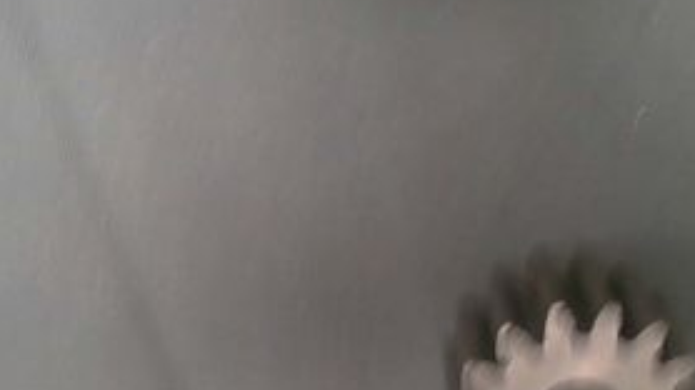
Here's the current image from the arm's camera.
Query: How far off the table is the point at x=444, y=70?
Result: Measured up from the table, the point at x=444, y=70 is at 0.000 metres.
